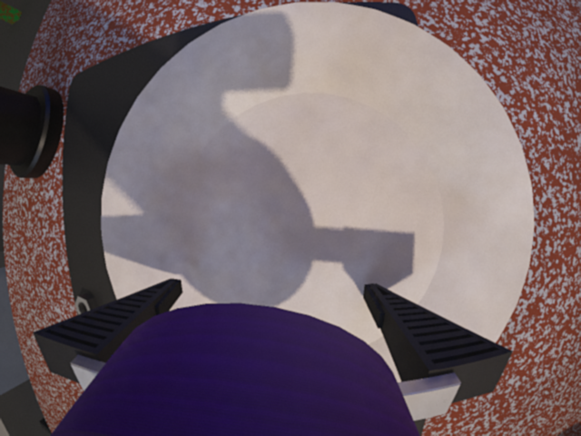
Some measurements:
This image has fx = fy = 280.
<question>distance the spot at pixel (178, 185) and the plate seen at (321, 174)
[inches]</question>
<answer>3.4 in</answer>
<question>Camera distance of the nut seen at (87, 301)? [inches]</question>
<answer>6.9 in</answer>
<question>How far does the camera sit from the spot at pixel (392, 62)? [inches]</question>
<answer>5.2 in</answer>
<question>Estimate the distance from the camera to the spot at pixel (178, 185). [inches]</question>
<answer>6.3 in</answer>
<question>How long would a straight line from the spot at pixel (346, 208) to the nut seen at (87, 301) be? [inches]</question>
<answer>8.0 in</answer>
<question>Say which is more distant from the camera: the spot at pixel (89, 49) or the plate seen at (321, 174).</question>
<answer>The spot at pixel (89, 49)</answer>
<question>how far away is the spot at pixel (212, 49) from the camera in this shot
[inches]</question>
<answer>5.6 in</answer>
